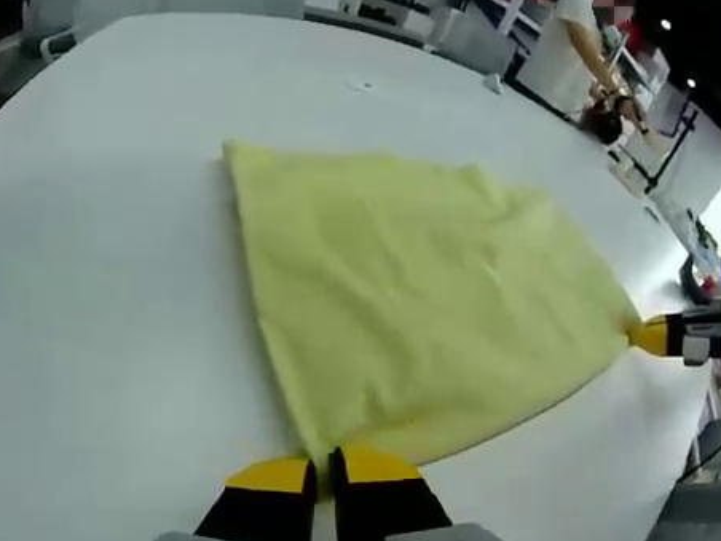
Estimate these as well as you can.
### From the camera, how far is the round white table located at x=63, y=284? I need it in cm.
Estimated at 11.9 cm.

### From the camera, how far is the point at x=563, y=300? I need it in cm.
Estimated at 22.8 cm.

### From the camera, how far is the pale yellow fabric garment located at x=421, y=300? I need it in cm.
Estimated at 17.2 cm.

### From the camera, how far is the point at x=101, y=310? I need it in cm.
Estimated at 12.1 cm.

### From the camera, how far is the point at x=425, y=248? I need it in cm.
Estimated at 20.2 cm.

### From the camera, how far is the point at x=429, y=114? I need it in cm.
Estimated at 42.6 cm.

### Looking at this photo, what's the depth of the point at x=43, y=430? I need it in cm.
7.8 cm from the camera.

